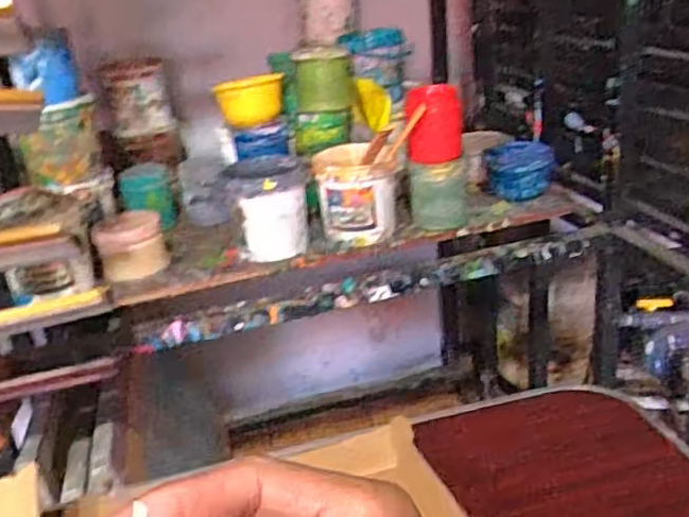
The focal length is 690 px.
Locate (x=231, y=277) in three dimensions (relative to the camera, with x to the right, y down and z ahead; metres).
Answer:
(-0.157, 0.027, 0.959)

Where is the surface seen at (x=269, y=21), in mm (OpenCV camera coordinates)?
(-157, -491, 1418)

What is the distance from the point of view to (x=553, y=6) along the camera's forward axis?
1.086 meters

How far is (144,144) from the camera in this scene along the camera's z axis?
1.235 meters

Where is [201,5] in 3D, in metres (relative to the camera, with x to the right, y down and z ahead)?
(-0.292, -0.514, 1.386)

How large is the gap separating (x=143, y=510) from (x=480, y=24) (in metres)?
1.209

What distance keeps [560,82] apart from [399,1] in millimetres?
457

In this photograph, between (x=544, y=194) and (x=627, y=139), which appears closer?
(x=627, y=139)

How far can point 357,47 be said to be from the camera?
115.3 centimetres

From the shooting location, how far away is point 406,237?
1.001 m

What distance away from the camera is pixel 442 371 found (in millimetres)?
1733

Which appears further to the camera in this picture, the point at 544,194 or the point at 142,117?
the point at 142,117

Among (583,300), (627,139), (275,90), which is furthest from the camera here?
(583,300)

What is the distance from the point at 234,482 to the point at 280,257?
2.542 ft

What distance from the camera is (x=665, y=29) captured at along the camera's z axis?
2.696 ft

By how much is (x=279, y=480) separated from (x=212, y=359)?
1.404 metres

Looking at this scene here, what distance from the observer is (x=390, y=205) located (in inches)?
39.08

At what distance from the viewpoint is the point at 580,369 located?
1.319 meters

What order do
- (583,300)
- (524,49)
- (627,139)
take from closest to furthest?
(627,139) < (524,49) < (583,300)

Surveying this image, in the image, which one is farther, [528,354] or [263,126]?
[528,354]

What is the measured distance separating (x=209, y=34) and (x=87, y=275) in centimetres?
68.5

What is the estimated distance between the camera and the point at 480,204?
110.0 cm

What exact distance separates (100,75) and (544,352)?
37.84 inches
